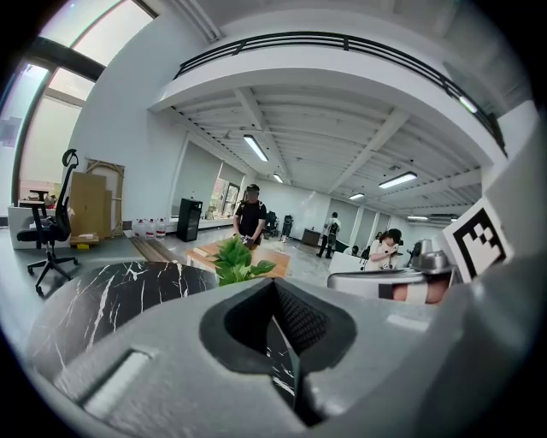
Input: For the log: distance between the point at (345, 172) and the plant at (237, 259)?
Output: ~3.74 m
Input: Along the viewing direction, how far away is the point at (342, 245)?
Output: ~5.22 m
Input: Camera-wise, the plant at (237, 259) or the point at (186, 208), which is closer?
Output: The plant at (237, 259)
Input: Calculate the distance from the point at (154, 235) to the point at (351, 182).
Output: ~6.04 m
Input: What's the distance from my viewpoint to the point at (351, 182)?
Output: ~4.10 m
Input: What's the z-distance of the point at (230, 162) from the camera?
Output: ~4.73 m
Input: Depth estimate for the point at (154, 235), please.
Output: ~2.35 m
